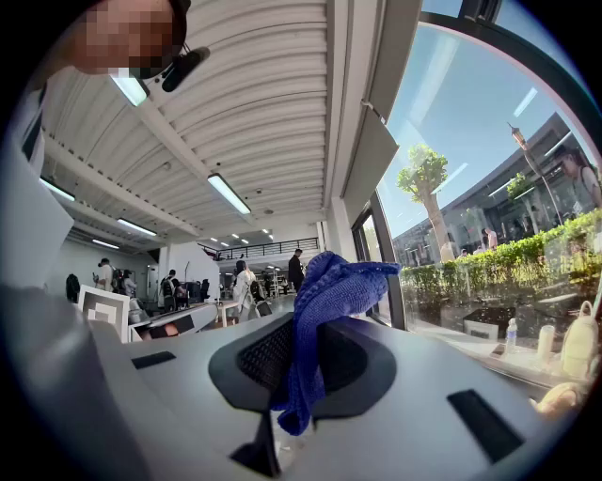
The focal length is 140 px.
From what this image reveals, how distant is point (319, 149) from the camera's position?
1.97 metres

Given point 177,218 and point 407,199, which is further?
point 177,218

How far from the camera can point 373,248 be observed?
6.603ft

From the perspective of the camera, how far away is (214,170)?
198.3 centimetres

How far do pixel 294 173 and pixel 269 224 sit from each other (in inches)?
73.65

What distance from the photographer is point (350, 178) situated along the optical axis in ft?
6.84

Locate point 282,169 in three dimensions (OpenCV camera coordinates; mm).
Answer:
(-396, -1248, 2286)

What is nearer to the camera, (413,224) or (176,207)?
(413,224)

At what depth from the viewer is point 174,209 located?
2.67m

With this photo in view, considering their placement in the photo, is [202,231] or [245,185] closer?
[245,185]

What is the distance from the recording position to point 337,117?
129.2cm

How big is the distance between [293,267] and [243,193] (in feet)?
7.38

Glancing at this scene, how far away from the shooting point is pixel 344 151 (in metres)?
1.69

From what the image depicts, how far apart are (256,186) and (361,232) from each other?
2.17 metres

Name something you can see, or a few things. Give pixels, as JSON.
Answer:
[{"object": "cloth", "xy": [330, 290]}]

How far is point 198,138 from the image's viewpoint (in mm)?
1378

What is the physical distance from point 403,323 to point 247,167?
3.04 meters

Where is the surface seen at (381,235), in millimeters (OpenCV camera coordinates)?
(848, -69, 1477)
